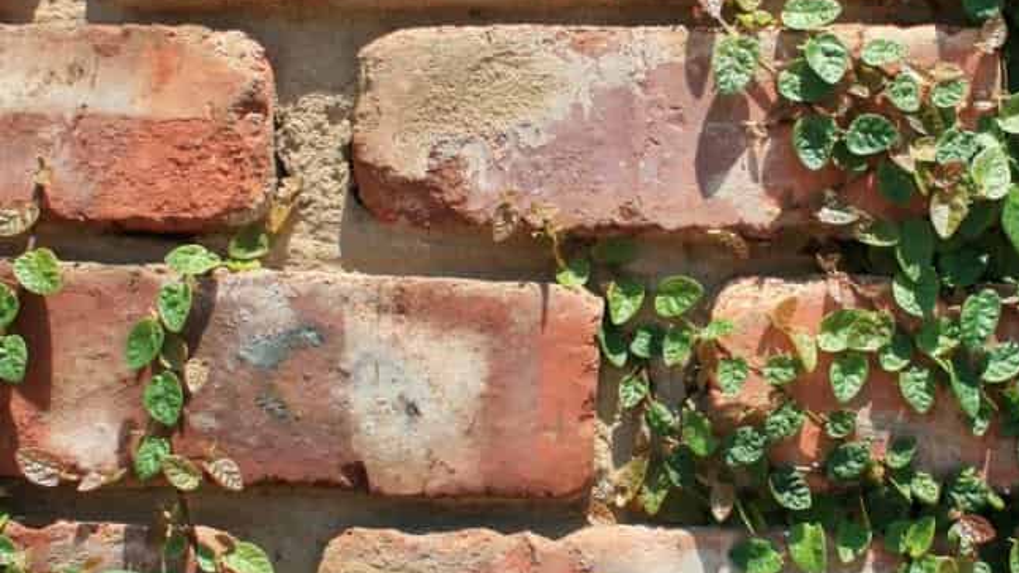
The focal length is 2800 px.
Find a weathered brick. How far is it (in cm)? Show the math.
Position in the image: (586, 131)
Opposite edges: (356, 131), (989, 92)
Size in the image = √((989 - 356)² + (131 - 92)²) = 634 px
Physical size ≈ 22.1 cm
Distance from the camera = focal length × physical size / size in the image = 2800 × 22.1 / 634 = 97.6 cm
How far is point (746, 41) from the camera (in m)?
0.971
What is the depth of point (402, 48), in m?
0.979
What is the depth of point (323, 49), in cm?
99.0
